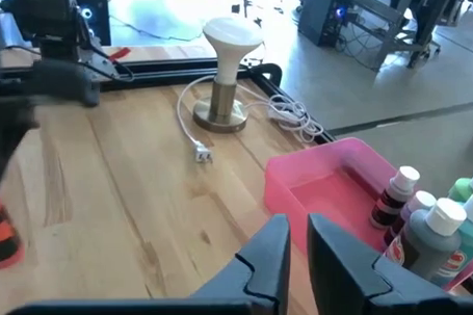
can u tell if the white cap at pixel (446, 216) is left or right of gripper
right

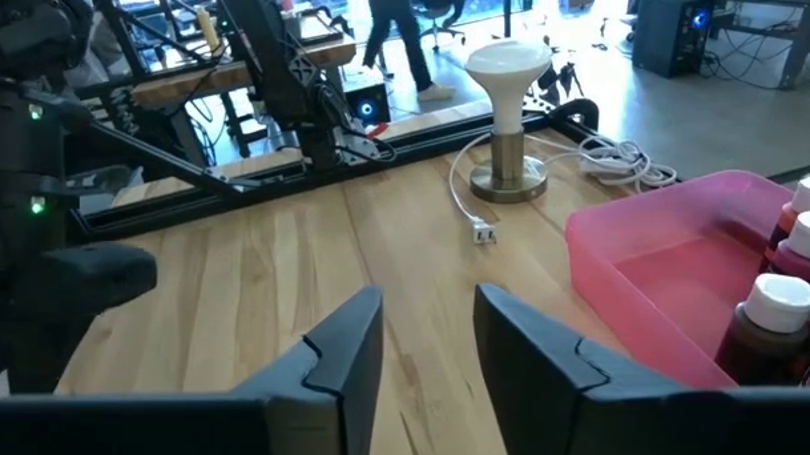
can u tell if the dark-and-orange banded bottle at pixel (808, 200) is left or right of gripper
right

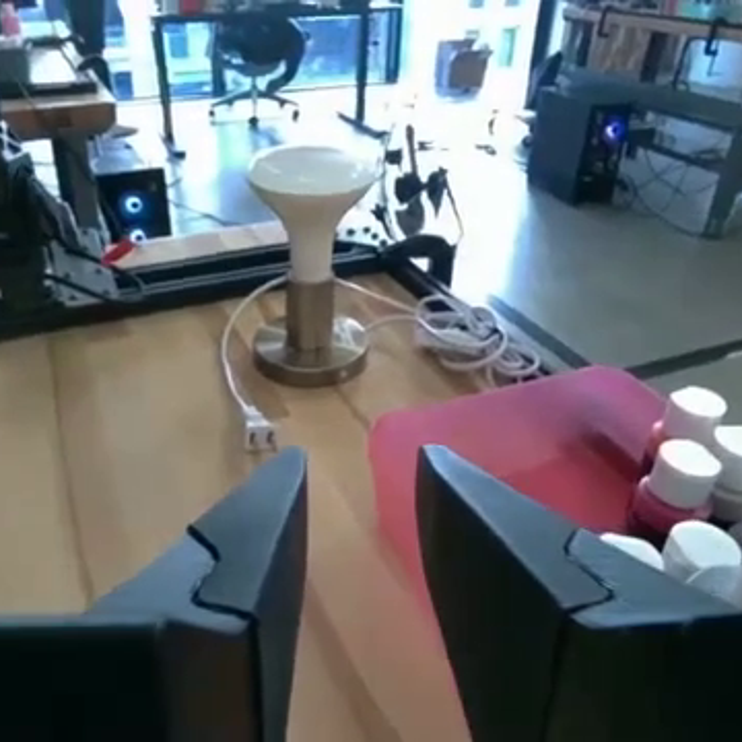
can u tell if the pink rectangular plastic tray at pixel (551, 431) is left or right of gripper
right

